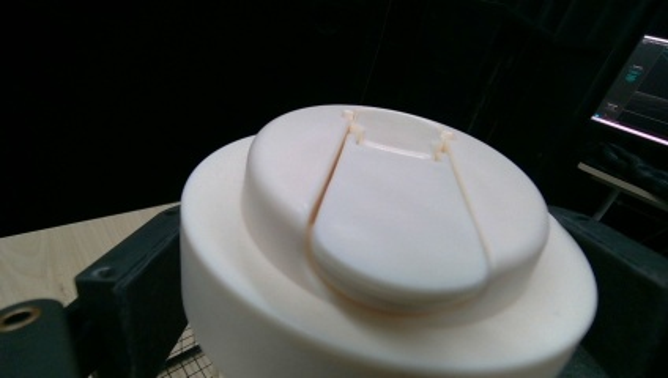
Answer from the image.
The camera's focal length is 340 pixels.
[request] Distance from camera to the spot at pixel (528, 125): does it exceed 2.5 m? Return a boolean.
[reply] false
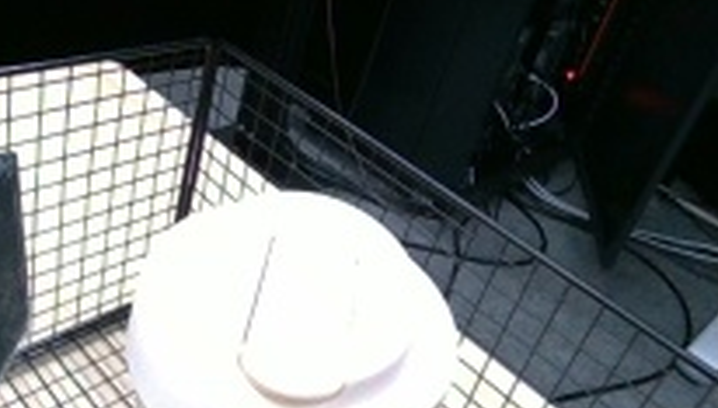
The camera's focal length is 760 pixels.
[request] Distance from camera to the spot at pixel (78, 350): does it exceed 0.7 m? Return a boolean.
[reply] false
